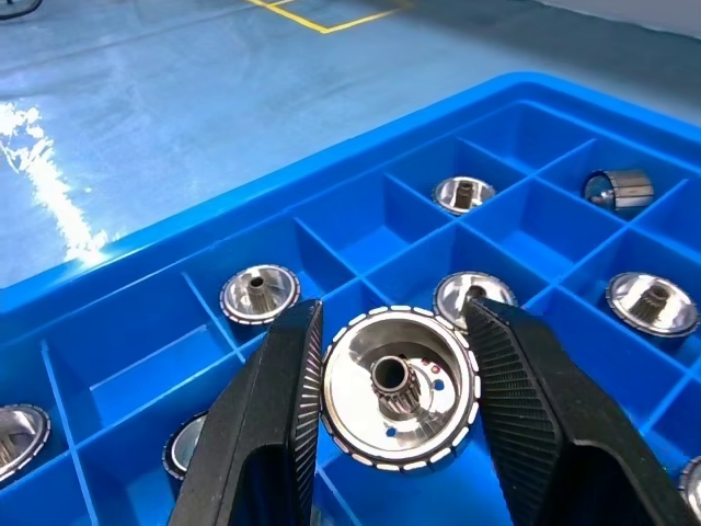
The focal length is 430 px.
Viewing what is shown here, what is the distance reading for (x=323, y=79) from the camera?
0.428 metres

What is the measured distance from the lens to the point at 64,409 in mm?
139

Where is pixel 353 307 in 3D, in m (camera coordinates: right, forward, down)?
(0.003, 0.175, 0.018)

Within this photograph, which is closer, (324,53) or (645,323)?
(645,323)

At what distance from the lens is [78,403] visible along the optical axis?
0.505 ft

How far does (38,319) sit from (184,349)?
0.189ft

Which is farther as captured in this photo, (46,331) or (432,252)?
(432,252)

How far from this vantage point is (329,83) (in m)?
0.422

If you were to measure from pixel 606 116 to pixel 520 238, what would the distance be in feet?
0.252

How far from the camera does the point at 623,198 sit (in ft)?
0.679

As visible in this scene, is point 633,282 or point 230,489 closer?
point 230,489

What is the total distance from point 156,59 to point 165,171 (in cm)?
24.5

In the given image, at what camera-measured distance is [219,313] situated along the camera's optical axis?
191 millimetres

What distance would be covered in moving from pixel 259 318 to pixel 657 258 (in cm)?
17.2

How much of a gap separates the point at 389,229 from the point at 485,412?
0.499 feet

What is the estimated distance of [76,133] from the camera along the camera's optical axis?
14.60 inches

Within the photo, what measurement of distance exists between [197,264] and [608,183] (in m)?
0.199

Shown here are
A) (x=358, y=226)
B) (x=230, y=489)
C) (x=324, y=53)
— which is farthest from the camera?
(x=324, y=53)

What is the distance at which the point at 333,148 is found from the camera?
0.203 metres

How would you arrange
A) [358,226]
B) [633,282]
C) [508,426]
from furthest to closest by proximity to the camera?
[358,226], [633,282], [508,426]

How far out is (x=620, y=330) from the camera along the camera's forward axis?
153 millimetres

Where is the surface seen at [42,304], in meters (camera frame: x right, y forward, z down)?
(-0.104, 0.148, 0.014)

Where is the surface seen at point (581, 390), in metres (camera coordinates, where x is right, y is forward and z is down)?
(0.036, 0.065, 0.019)
